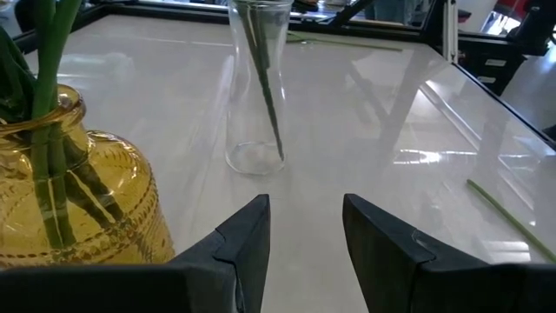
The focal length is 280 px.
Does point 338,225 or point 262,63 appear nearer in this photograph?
point 262,63

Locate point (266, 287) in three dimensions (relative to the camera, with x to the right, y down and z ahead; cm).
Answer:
(-0.9, 8.4, 18.5)

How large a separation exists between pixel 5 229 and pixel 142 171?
4.7 centimetres

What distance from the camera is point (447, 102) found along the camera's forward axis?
0.41m

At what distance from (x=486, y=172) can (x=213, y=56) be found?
17.02 inches

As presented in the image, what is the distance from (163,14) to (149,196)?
25.67 inches

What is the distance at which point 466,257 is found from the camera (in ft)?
0.20

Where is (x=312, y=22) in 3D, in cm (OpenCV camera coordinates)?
(7.0, -30.2, 61.5)

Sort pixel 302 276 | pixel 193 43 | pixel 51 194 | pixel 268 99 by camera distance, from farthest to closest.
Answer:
pixel 193 43 > pixel 268 99 > pixel 302 276 > pixel 51 194

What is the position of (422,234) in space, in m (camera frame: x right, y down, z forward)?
(0.037, 0.019, 0.072)

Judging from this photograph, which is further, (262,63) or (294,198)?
(294,198)

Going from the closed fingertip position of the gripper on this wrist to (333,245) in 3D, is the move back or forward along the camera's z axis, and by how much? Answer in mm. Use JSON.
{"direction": "forward", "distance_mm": 104}

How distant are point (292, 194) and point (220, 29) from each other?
495 millimetres

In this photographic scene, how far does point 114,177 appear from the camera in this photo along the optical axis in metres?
0.11

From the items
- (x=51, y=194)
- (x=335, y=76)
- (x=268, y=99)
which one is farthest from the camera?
(x=335, y=76)

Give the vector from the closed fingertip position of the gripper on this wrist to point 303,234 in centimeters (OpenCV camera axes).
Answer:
(0.8, 3.9, 11.0)

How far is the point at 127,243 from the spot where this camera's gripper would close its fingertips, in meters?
0.08

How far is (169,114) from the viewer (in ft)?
1.11

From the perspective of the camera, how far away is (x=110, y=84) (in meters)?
0.38

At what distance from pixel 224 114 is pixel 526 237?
320 millimetres

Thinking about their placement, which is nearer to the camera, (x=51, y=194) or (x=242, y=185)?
(x=51, y=194)

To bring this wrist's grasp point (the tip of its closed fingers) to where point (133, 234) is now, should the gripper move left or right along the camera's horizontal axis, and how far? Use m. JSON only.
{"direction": "left", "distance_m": 0.073}

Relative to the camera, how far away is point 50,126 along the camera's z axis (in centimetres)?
8.9

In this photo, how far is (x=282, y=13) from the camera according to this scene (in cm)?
18.2

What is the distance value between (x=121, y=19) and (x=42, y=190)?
0.67m

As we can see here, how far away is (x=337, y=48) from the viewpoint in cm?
56.3

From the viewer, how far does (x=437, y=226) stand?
0.767ft
